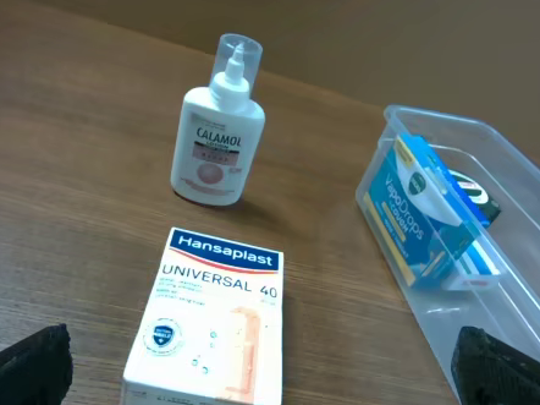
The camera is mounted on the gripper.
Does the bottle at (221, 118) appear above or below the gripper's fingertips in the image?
above

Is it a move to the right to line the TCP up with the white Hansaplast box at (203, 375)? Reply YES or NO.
NO

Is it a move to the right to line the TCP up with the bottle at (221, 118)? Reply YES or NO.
NO

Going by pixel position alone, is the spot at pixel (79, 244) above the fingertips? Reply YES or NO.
YES

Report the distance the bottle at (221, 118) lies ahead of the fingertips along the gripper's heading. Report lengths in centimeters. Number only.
21

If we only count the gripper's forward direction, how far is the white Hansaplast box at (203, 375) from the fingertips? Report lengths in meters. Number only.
0.07

